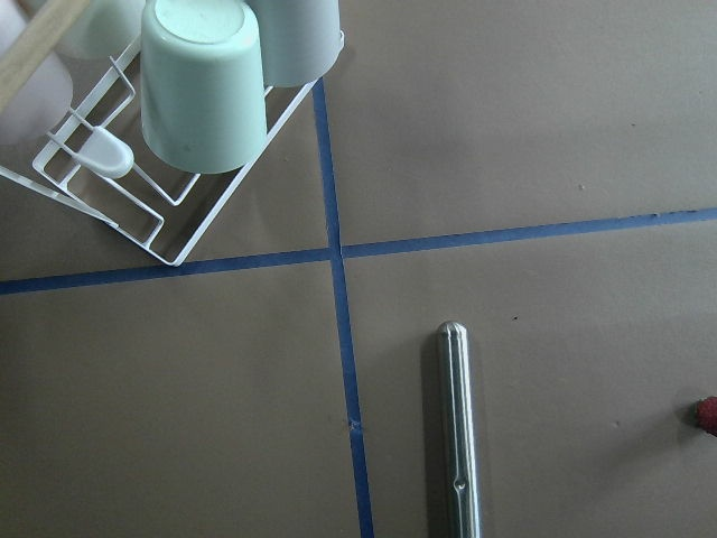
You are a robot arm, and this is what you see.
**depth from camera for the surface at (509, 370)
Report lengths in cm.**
Roughly 40.9 centimetres.

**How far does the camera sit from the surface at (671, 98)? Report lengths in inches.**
Roughly 17.2 inches.

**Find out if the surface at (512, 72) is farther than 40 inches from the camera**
No.

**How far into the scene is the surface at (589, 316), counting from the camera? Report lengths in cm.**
Roughly 41.7 centimetres.

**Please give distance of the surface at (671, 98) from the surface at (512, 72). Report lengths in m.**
Roughly 0.138 metres.

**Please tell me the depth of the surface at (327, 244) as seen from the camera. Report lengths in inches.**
Roughly 16.1 inches.

